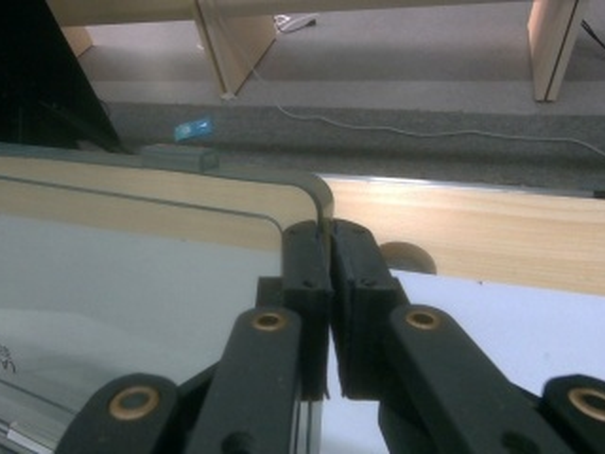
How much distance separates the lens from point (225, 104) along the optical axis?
1717 mm

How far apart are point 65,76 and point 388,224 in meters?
1.27

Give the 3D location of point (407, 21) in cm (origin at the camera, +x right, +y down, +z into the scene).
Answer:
(50.2, -98.6, 198.6)

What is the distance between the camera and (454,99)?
1.51m

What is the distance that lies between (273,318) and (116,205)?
0.375 feet

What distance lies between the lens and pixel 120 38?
241.7 centimetres

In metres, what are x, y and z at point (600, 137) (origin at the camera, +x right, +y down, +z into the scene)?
(0.895, -0.270, 1.264)

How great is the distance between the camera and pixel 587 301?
224 millimetres

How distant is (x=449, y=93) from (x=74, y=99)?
1.29 meters

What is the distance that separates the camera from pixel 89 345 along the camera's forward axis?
0.581 feet

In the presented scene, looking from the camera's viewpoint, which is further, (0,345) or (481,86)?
(481,86)

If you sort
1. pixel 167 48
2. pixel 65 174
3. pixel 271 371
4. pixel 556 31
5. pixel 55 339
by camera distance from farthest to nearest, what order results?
pixel 167 48 → pixel 556 31 → pixel 55 339 → pixel 65 174 → pixel 271 371

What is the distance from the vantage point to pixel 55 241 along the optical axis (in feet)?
0.56

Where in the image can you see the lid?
(104, 263)

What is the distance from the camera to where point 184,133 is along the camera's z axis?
63.00 inches

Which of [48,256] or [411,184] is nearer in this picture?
[48,256]

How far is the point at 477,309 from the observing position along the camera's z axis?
231 millimetres

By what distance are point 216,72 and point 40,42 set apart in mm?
658
